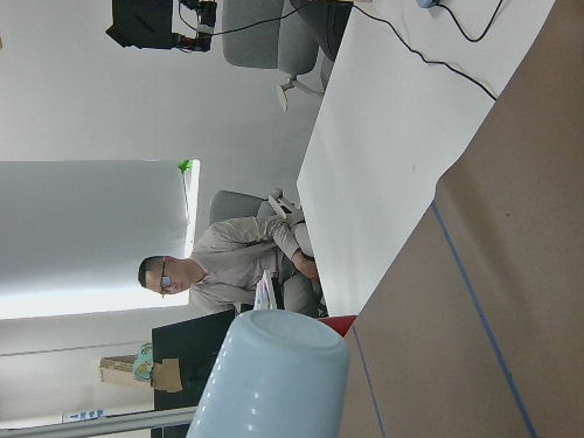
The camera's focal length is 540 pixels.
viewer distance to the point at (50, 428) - 122 centimetres
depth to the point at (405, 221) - 107 centimetres
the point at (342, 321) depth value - 129 centimetres
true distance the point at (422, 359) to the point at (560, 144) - 42 centimetres
